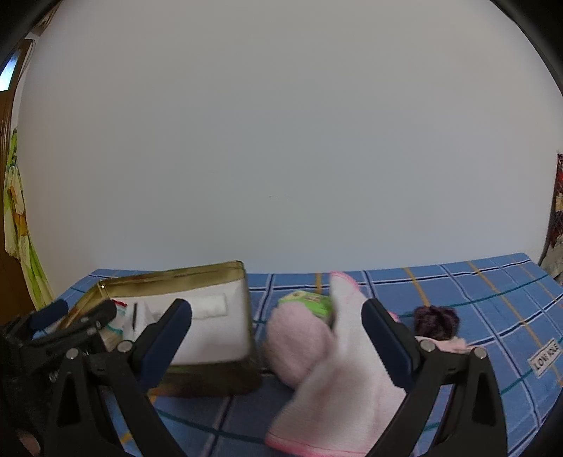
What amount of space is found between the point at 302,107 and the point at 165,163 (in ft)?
0.814

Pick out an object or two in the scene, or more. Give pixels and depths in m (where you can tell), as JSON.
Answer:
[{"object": "fluffy pink-and-white plush sock", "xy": [327, 369], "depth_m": 0.144}, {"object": "blue plaid tabletop", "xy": [475, 299]}]

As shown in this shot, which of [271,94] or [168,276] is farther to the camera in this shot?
[168,276]

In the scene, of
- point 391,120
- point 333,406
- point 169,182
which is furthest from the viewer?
point 169,182

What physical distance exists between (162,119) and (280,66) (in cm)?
21.9

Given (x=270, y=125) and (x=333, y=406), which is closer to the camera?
(x=333, y=406)

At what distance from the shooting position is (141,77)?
26.3 cm

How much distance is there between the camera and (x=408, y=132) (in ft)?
0.812

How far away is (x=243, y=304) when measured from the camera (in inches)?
11.11

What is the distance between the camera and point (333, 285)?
221 millimetres

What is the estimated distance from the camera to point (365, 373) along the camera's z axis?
5.31 inches

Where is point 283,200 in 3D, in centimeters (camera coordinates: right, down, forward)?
(1.2, -5.9, 32.2)

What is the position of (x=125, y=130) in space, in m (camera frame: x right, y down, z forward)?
(-0.302, -0.219, 0.312)

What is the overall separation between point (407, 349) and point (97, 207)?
60.0 cm

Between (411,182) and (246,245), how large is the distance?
288 mm

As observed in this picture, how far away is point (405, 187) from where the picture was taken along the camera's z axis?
11.02 inches

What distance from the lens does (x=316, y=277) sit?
0.341m

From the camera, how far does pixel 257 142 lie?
29.5 cm
